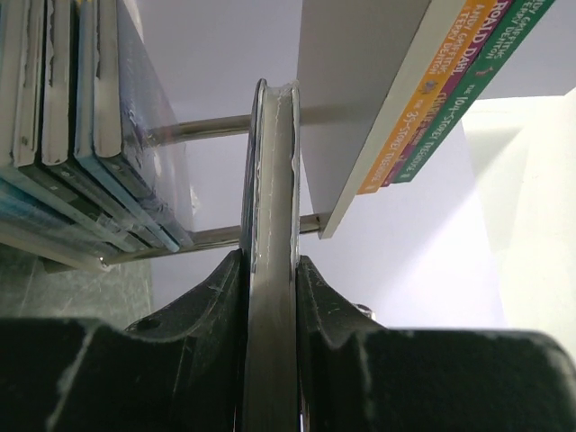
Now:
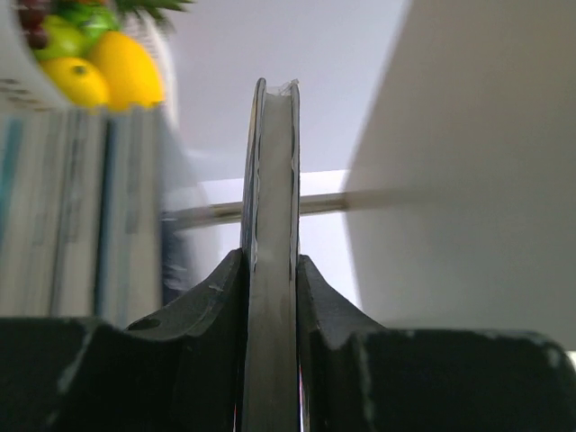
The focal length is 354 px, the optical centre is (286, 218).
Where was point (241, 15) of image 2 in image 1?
out of view
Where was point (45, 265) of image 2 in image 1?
[32, 100]
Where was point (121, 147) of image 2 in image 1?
[88, 20]
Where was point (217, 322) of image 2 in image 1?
on the gripper
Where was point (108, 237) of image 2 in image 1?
[80, 81]
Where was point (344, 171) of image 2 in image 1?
hidden
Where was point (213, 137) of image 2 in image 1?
[184, 85]
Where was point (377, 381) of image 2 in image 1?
on the gripper
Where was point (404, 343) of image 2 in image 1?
on the gripper
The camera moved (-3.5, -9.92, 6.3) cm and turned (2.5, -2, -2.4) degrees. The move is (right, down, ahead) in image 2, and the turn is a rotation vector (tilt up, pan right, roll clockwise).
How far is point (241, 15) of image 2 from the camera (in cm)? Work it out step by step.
Same point in image 1: out of view, so can't triangulate
Depth ≈ 45.7 cm
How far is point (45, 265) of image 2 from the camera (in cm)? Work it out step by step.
Same point in image 1: (32, 100)
Lens distortion: small
Without the rotation = (32, 100) rotated by (-2.5, 2, 2.4) degrees = (58, 110)
Shift in y = 110 - 265 = -155 px
Pixels from centre = 110 - 218 = -108 px
Depth = (focal length · move down - pixels from centre · move ahead) / shift = (354 · (-9.92) - (-108) · 6.3) / (-155) = (-3511.68 - (-680.4)) / (-155) = -2831.28 / (-155) = 18.3 cm
